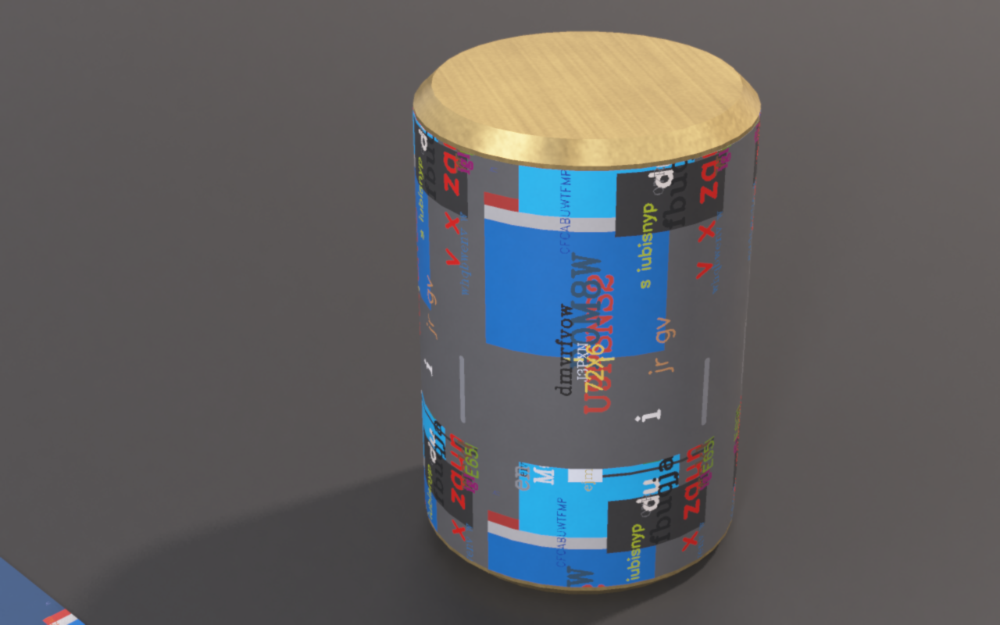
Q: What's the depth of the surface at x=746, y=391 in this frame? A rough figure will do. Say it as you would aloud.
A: nineteen inches
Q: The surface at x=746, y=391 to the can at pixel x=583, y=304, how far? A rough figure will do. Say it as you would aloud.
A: five inches
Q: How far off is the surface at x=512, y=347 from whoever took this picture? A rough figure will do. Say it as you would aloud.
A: fourteen inches
